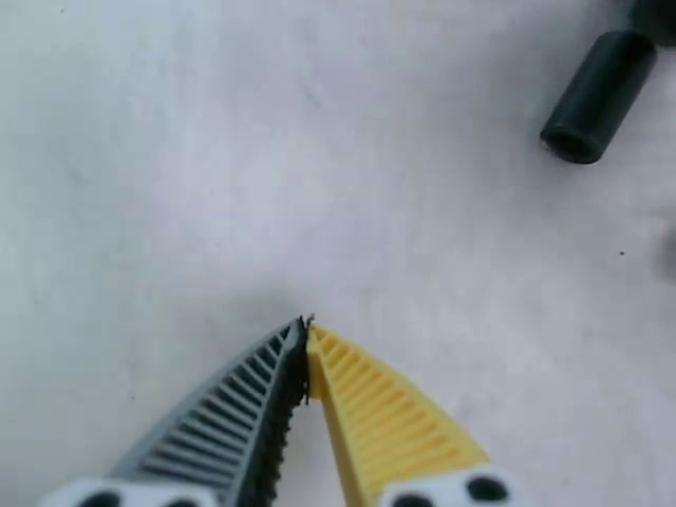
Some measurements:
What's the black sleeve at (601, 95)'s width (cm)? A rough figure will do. 2cm
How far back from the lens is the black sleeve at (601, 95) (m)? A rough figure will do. 0.13m
